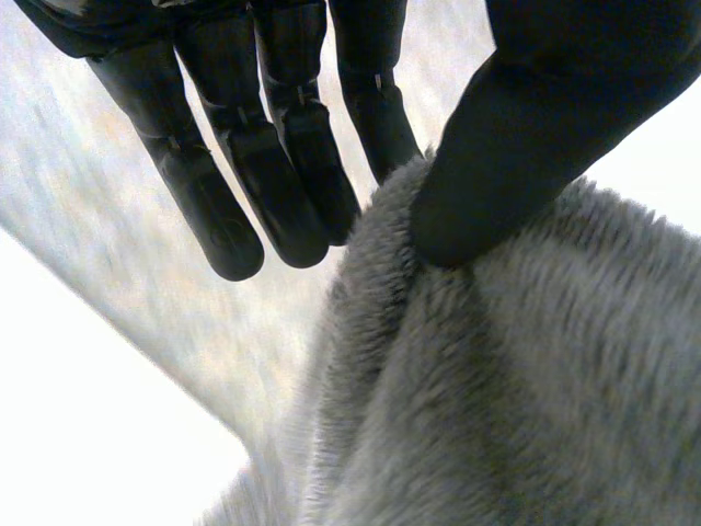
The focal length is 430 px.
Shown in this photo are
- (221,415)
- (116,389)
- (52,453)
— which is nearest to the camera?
(52,453)

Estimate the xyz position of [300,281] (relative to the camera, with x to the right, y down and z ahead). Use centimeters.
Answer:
(-6.4, 1.8, 54.4)

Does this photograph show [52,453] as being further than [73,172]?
No

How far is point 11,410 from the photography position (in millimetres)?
373

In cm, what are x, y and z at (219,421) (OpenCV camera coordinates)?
(-17.1, 20.1, 55.6)

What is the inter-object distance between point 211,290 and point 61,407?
0.635 feet

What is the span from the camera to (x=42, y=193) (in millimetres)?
495

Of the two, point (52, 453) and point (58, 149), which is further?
point (58, 149)

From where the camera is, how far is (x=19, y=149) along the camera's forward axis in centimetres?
48.6

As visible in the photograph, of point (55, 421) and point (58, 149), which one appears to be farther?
point (58, 149)

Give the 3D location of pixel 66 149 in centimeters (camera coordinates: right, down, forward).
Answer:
(-33.0, -13.5, 49.2)

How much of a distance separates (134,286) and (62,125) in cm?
20.0

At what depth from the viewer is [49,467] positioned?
0.369 metres

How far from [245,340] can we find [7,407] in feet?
0.796

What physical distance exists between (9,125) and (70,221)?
12.2 centimetres

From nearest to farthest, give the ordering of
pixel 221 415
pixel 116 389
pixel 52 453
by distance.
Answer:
pixel 52 453
pixel 116 389
pixel 221 415

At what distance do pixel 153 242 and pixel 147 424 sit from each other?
209 millimetres

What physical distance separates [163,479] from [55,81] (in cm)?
45.2

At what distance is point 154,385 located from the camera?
1.684ft

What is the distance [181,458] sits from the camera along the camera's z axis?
46.9 cm

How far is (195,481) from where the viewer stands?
460mm

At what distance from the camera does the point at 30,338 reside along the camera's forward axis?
1.423ft

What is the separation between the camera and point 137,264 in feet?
1.702
